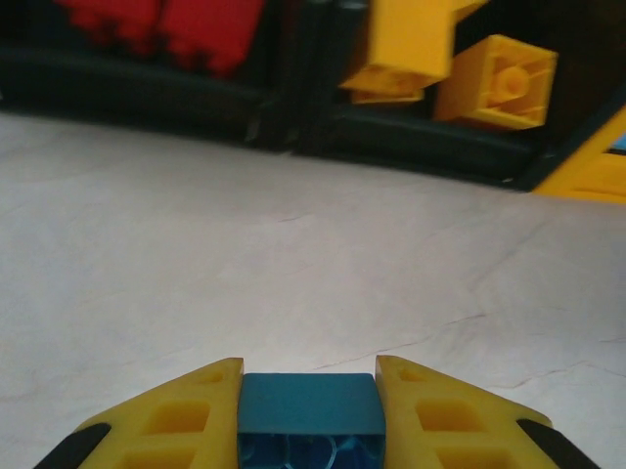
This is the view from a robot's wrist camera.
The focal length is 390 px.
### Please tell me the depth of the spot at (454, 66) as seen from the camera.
Approx. 17.9 cm.

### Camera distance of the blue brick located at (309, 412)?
Approx. 6.9 cm.

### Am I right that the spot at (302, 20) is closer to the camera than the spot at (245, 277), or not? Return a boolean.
True

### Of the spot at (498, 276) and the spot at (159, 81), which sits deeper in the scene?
The spot at (498, 276).

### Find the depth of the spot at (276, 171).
Approx. 18.8 cm.

